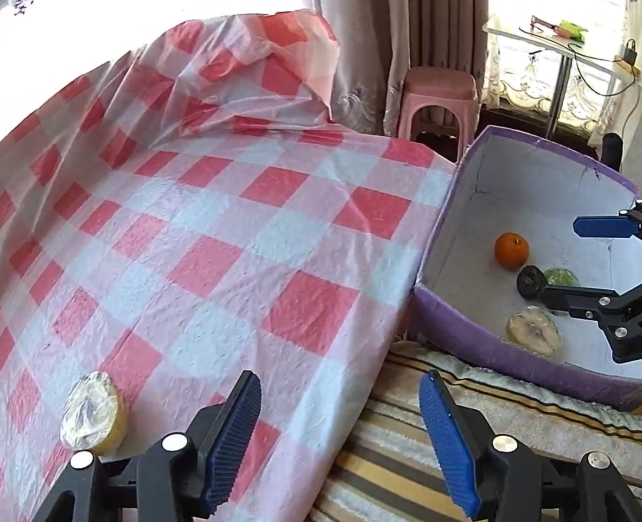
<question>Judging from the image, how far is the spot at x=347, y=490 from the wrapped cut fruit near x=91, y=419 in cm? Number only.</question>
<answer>17.7</answer>
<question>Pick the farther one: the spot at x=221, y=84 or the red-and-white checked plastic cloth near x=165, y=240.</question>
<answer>spot at x=221, y=84</answer>
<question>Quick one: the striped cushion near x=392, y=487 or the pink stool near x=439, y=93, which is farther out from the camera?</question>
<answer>pink stool</answer>
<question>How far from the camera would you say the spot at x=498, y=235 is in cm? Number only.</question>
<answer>40.5</answer>
